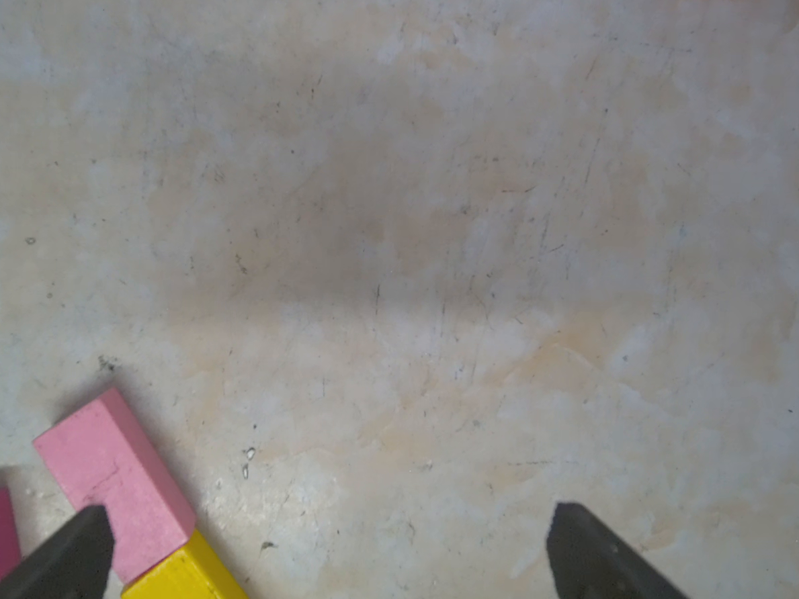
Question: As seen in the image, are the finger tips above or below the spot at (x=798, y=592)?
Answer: The finger tips appear above the spot at (x=798, y=592) in the image.

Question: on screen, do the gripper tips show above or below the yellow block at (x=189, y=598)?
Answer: In the picture, the gripper tips are above the yellow block at (x=189, y=598).

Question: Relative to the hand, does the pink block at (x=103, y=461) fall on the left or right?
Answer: That's left.

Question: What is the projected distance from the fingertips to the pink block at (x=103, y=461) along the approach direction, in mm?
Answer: About 49 mm along the axis.

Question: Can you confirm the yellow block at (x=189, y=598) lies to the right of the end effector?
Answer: Nope.

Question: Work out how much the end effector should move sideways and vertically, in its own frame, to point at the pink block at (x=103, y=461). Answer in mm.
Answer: The gripper should go 83 mm to the left and 46 mm down.

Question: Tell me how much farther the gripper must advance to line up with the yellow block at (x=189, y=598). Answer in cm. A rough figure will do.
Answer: 3 cm more.

